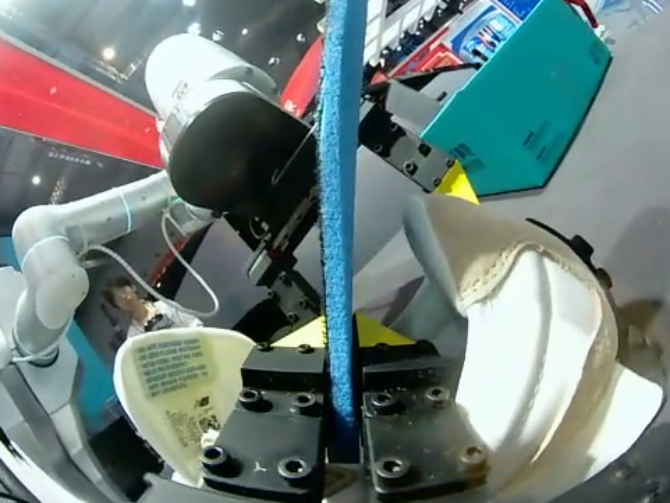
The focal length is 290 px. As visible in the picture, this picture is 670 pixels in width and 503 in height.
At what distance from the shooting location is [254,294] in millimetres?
2699

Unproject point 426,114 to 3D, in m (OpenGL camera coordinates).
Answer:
(0.246, 0.359, -0.699)

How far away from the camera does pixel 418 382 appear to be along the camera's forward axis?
0.076 m

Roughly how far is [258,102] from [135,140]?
21.116 feet

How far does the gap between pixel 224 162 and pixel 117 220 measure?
1.709ft

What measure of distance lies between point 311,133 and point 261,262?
86 mm

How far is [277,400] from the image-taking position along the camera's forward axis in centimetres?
7.3

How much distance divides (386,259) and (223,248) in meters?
2.325

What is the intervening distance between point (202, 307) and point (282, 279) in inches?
114.79

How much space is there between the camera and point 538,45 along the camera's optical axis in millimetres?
229

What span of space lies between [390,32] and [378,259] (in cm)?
745.2

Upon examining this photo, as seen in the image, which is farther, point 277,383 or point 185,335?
point 185,335

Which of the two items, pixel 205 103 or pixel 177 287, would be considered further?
pixel 177 287

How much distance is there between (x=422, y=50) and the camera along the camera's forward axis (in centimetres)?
569.4

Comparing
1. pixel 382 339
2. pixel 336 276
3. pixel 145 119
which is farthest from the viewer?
pixel 145 119

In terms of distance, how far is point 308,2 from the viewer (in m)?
4.859

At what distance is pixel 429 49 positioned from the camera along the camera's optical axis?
5639mm

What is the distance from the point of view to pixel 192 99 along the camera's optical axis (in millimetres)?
115

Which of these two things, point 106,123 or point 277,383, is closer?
point 277,383

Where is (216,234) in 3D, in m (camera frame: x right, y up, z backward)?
(-1.149, 0.138, -2.711)

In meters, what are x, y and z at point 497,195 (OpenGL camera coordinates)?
(0.231, 0.073, -0.369)

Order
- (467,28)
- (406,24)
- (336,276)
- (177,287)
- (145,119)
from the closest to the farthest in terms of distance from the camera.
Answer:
(336,276), (177,287), (145,119), (467,28), (406,24)

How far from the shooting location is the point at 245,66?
187 millimetres
